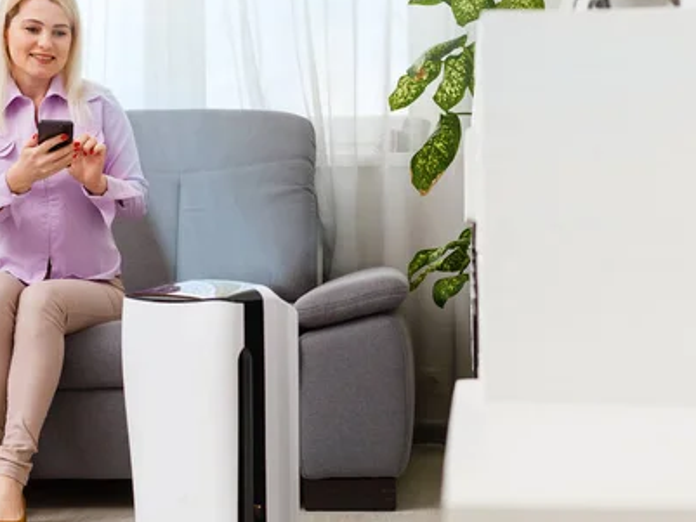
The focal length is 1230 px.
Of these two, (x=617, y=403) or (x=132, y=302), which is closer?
(x=617, y=403)

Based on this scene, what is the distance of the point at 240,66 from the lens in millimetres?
3463

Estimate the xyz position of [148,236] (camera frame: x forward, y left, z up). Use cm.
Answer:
(320, 52, 6)

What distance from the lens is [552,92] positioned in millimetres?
1175

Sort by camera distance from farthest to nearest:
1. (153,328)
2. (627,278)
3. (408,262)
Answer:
(408,262), (153,328), (627,278)

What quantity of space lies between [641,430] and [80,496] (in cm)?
203

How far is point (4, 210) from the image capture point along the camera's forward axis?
2701 mm

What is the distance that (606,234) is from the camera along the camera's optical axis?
3.85 ft

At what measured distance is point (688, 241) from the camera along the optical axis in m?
1.17

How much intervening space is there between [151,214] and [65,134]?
2.23 ft

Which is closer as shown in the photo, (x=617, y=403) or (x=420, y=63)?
(x=617, y=403)

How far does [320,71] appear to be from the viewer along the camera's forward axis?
3453 millimetres

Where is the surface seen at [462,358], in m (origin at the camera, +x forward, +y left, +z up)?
(3.41, -0.32, -0.27)

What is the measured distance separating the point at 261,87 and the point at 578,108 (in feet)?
7.73

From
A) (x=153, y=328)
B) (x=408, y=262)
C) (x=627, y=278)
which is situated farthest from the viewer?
(x=408, y=262)

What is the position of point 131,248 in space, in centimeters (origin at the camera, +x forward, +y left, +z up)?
(318, 56, 3)

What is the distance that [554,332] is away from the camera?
1.18m

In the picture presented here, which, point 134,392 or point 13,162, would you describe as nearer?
point 134,392

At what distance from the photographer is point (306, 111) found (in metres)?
3.44

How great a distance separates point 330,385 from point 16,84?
103 centimetres

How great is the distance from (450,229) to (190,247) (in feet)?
2.49

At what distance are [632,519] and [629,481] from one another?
0.18ft

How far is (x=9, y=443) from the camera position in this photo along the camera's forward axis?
246 centimetres
